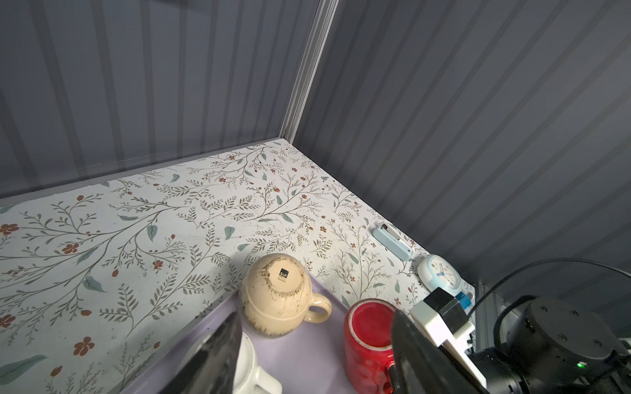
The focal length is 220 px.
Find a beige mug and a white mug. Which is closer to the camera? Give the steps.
Beige mug: at (277, 296), depth ≈ 27.2 cm
White mug: at (250, 375), depth ≈ 19.7 cm
Compare the depths: 19.7 < 27.2
Closer: white mug
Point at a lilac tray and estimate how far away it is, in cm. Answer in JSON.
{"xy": [301, 357], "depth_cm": 31.5}
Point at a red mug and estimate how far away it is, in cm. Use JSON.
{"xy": [371, 314], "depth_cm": 29.6}
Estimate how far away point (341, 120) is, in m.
0.686
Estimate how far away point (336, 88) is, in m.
0.662
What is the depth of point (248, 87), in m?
0.569
